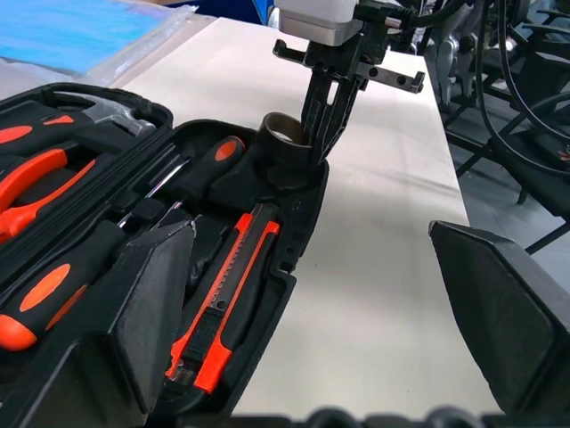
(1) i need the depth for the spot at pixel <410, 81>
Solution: The distance between the camera and the spot at pixel <410, 81> comes out to 23.3 cm.
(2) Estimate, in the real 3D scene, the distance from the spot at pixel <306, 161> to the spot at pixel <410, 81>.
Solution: As the crow flies, the spot at pixel <306, 161> to the spot at pixel <410, 81> is 9.2 cm.
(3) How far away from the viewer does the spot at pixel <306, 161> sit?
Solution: The spot at pixel <306, 161> appears at a camera distance of 27.4 cm.
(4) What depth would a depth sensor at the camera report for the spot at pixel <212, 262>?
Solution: Along the camera's viewing axis, the spot at pixel <212, 262> is 21.1 cm out.
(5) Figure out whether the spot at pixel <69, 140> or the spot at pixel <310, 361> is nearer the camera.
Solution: Weighing the spot at pixel <310, 361> against the spot at pixel <69, 140> for camera distance, the nearer is the spot at pixel <310, 361>.
